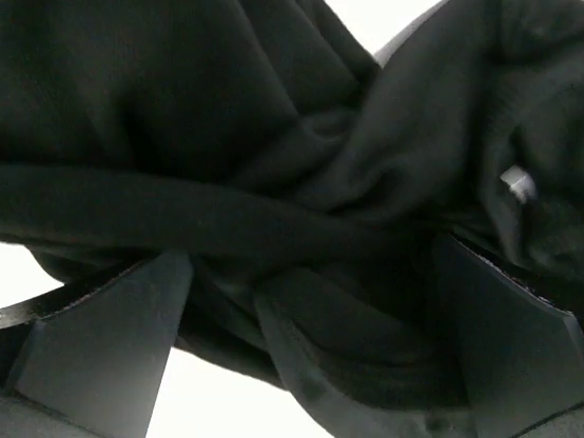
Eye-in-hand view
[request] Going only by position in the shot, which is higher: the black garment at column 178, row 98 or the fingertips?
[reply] the black garment at column 178, row 98
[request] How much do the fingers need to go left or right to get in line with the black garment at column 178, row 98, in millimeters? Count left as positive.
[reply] +34
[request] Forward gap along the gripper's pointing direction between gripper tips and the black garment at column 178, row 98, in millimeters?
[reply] 5
